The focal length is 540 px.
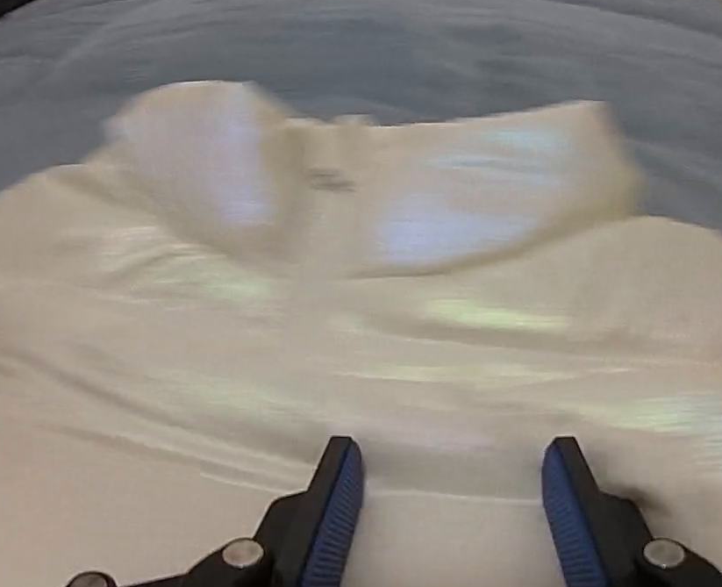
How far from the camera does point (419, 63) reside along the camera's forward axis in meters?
0.387

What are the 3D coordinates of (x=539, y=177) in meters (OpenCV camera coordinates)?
(0.070, -0.047, 0.202)

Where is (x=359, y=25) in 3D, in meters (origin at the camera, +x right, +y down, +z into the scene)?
(-0.010, -0.247, 0.456)

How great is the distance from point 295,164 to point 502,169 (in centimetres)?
8.2

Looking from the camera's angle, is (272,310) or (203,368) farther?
(272,310)

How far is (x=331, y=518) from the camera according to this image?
0.092 meters

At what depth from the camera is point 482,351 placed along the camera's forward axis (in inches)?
6.34

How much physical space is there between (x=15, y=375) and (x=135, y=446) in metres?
0.061

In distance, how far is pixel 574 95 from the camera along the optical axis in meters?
0.349

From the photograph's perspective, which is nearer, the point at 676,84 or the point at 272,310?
the point at 272,310

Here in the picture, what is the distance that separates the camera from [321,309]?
0.586ft

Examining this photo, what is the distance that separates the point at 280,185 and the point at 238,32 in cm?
34.1

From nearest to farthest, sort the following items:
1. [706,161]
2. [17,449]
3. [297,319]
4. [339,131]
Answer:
[17,449] → [297,319] → [339,131] → [706,161]

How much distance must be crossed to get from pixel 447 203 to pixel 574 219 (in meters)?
0.049

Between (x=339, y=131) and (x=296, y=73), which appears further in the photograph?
(x=296, y=73)

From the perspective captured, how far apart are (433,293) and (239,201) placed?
0.275 ft

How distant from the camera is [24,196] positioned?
0.235 metres

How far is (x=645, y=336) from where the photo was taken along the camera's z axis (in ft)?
0.529

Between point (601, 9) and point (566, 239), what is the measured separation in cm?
50.6

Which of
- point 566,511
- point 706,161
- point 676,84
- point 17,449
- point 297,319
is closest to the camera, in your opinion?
point 566,511

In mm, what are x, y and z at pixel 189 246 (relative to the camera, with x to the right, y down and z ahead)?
(-67, -18, 200)

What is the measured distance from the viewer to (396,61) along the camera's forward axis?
1.279 ft

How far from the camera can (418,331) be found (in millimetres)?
169
